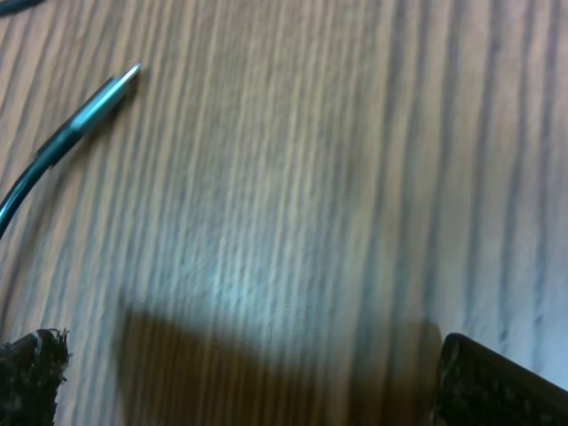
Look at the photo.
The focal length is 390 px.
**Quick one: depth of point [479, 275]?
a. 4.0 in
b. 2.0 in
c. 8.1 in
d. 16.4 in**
a

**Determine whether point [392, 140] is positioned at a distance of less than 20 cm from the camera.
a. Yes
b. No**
a

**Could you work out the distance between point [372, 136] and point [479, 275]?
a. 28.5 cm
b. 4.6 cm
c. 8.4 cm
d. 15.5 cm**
b

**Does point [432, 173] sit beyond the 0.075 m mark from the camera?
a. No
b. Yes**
b

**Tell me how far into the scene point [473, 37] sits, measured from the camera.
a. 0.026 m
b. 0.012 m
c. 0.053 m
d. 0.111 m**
d

